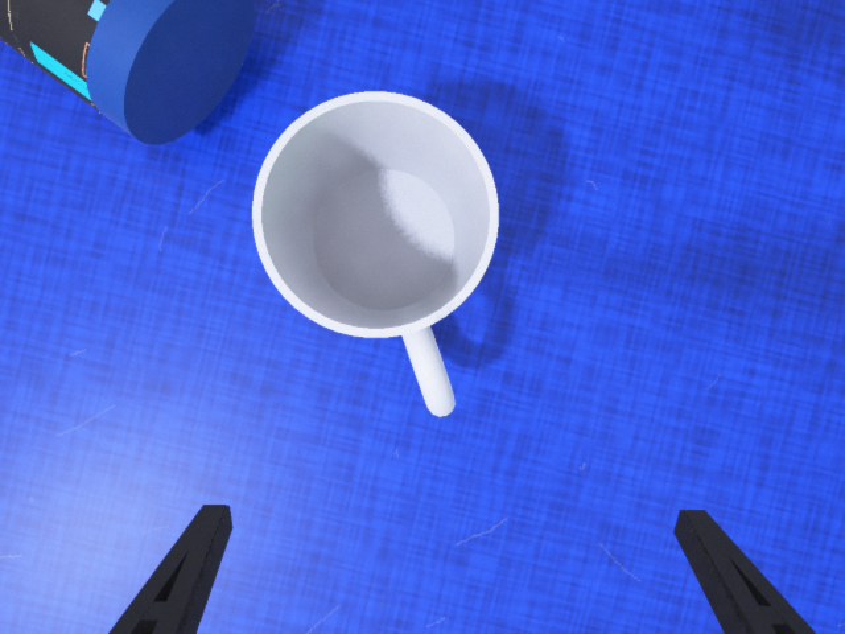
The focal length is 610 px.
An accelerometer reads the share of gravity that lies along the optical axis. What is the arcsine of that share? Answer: approx. 89 deg
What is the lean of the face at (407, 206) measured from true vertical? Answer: approx. 90 deg
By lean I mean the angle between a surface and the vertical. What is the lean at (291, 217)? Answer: approx. 6 deg
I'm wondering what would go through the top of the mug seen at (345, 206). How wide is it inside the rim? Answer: approx. 7.1 centimeters
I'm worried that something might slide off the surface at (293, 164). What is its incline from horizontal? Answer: approx. 88 deg
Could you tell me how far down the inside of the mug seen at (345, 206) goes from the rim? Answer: approx. 6.3 centimeters
